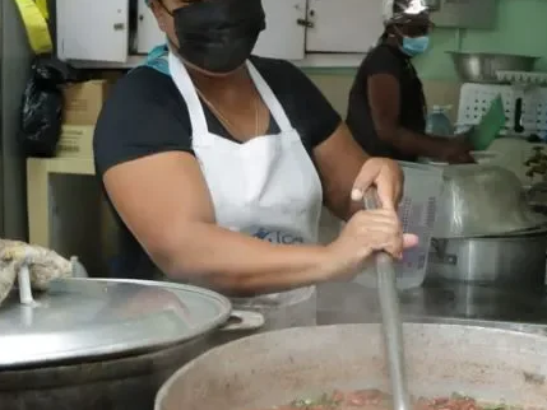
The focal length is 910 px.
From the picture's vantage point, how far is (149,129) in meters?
1.53

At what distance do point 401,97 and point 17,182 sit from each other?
2360mm

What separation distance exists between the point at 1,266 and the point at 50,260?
0.05 metres

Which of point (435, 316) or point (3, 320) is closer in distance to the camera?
point (3, 320)

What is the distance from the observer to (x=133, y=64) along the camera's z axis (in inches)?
194

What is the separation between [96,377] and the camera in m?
0.80

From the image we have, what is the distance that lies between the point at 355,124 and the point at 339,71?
5.46ft

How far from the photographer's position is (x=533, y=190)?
287 centimetres

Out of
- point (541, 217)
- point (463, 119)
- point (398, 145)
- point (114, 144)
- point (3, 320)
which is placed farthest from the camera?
point (463, 119)

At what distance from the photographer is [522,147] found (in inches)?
155

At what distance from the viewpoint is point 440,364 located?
1.07m

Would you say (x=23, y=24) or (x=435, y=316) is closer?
(x=435, y=316)

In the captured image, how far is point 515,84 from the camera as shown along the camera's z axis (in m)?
4.12

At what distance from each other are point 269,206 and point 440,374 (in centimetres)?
65

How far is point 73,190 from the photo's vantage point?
492 cm

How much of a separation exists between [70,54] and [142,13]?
448 millimetres

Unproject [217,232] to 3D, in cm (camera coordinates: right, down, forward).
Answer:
(-9, 4, 141)

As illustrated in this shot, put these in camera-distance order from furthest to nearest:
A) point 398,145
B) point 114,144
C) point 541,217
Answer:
1. point 398,145
2. point 541,217
3. point 114,144

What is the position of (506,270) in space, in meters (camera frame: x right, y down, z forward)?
(0.49, 0.14, 1.88)

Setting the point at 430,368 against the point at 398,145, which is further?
the point at 398,145

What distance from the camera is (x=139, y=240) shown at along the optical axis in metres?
1.51

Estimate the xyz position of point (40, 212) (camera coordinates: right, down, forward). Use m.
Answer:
(-1.19, 0.04, 4.73)

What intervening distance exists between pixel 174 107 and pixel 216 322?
0.74m
